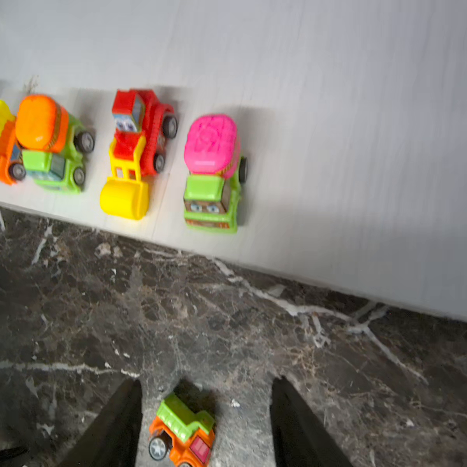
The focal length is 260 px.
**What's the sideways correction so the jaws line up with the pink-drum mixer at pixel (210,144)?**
3 mm right

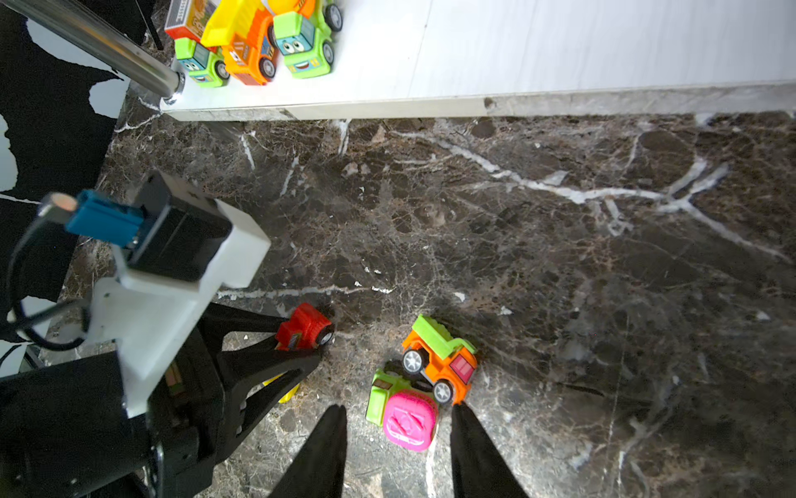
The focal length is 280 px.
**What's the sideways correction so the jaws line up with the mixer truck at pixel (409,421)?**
8 mm right

